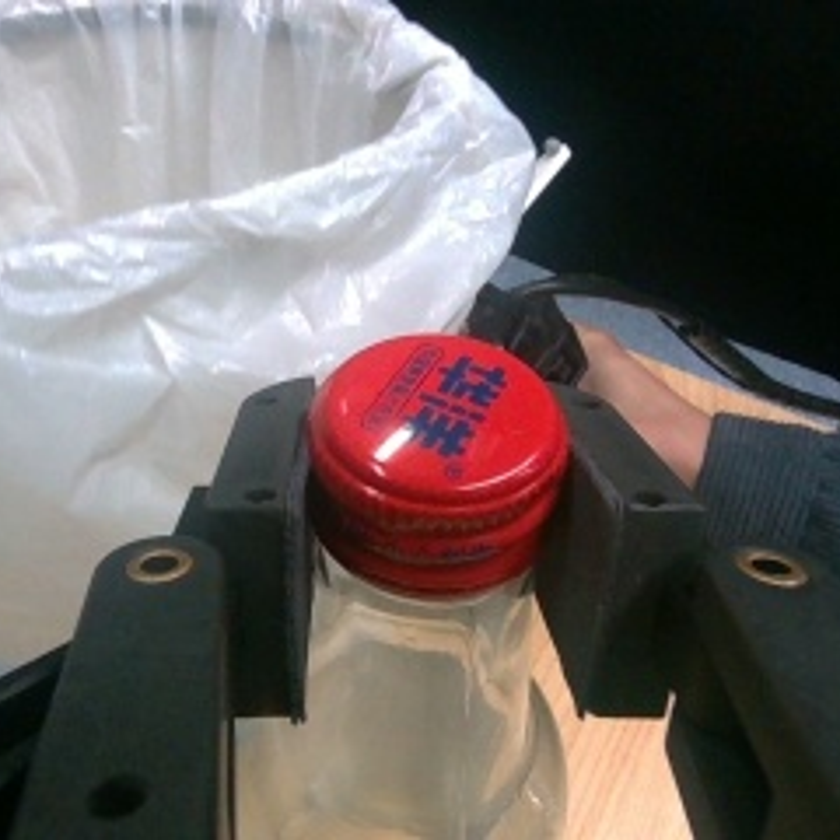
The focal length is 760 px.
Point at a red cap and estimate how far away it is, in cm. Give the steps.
Pixel: (435, 414)
Opposite edges: (313, 463), (565, 463)
Size in pixels = 565 - 313 = 252 px
Real size ~ 2.9 cm
Distance from the camera = focal length * real size / size in pixels = 760 * 2.9 / 252 = 8.7 cm
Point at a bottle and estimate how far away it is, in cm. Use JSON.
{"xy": [418, 757], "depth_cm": 10.2}
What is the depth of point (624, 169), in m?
1.233
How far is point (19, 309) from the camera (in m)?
0.133
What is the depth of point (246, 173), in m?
0.295
